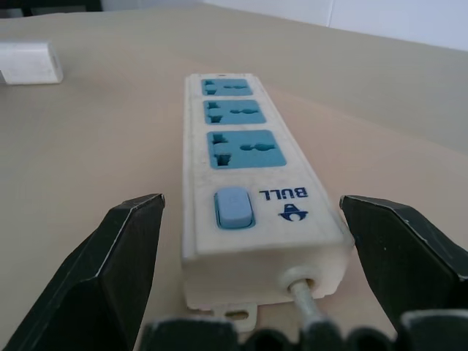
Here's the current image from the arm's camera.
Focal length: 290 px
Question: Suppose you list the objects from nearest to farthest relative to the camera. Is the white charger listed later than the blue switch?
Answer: Yes

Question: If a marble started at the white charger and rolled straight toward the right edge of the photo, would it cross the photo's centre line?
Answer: Yes

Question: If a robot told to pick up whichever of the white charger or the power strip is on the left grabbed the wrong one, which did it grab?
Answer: The power strip

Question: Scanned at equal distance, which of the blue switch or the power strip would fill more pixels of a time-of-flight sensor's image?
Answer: The power strip

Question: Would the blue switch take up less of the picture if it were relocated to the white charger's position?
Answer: Yes

